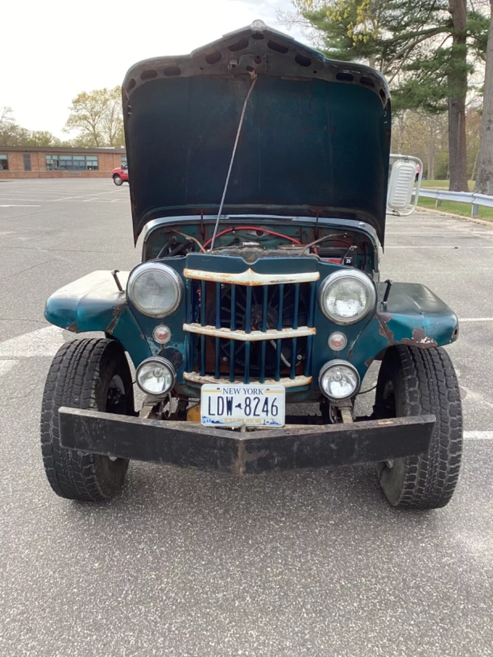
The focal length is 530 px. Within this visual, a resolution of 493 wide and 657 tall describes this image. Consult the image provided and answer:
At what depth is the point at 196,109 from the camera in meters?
3.04

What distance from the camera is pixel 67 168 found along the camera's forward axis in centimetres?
6044

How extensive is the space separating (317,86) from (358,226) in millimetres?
842

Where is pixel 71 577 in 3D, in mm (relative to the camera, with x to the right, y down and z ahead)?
(-719, 1023, 2164)

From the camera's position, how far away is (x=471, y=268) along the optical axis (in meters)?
8.24

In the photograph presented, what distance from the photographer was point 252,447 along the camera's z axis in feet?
6.56

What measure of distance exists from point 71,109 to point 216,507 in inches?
3224

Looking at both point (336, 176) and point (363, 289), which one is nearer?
point (363, 289)

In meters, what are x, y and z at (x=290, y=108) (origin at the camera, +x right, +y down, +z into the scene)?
(0.25, -1.26, 3.00)

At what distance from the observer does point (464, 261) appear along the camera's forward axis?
8852 millimetres

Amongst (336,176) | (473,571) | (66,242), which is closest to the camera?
(473,571)

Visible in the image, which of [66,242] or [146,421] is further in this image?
[66,242]

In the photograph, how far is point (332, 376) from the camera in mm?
2324

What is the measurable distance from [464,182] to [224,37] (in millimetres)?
20249

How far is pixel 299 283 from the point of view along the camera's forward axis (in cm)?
226

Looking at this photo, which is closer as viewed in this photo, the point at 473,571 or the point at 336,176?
the point at 473,571

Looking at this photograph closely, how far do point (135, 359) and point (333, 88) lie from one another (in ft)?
6.00

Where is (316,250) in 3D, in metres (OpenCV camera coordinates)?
(0.43, -0.48, 3.24)

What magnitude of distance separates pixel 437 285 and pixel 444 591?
553cm

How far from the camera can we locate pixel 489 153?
53.0 feet

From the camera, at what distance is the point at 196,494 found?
2691 millimetres

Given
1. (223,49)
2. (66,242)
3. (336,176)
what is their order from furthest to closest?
(66,242) > (336,176) > (223,49)

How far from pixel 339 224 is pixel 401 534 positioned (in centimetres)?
181
